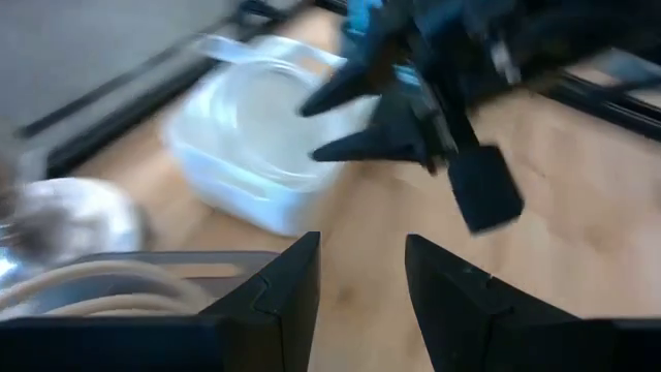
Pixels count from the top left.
1. What is the fingertip distance to the white bin at pixel (240, 140)? Don't use digits.
Nine inches.
